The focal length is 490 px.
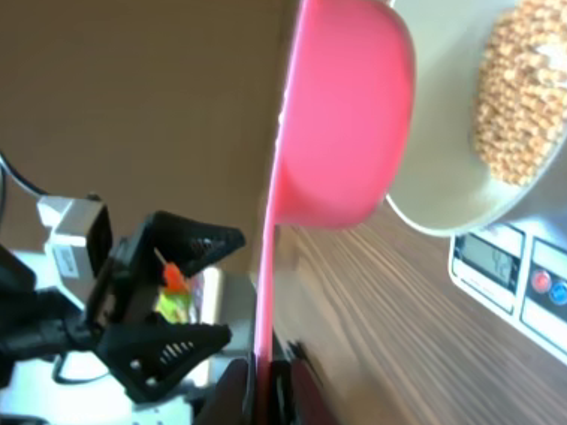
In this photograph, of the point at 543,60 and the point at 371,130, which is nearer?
the point at 371,130

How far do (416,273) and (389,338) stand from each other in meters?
0.083

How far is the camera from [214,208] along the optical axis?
3.485 feet

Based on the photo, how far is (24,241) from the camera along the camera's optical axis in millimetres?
988

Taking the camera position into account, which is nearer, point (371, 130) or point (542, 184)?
point (371, 130)

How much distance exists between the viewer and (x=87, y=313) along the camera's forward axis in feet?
1.078

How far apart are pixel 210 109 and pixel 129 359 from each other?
0.743 m

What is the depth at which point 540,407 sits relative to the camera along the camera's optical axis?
29.7 cm

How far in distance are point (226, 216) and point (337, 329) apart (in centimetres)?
52.1

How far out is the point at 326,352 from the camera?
2.093ft

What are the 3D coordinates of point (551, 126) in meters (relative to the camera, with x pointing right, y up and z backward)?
(0.130, 0.042, -0.236)

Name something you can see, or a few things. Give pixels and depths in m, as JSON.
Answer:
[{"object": "scoop", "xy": [343, 114], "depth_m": 0.122}, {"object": "bowl", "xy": [440, 198], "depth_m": 0.282}]

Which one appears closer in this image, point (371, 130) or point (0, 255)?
point (371, 130)

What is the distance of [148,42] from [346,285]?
629 mm

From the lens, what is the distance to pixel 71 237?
30.1 centimetres

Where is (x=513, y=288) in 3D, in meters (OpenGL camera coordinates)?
(0.141, -0.046, -0.301)

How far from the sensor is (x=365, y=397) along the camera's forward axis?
52.0 cm

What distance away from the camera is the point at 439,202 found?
27.7cm
